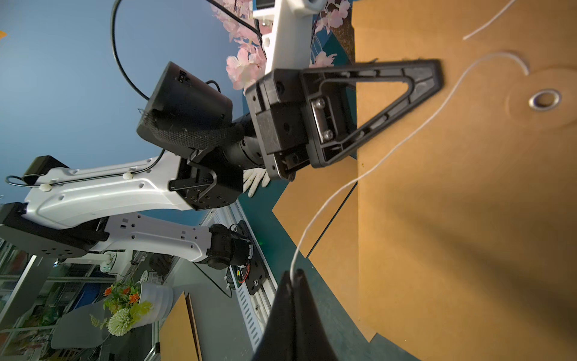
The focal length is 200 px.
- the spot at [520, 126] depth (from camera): 9 cm
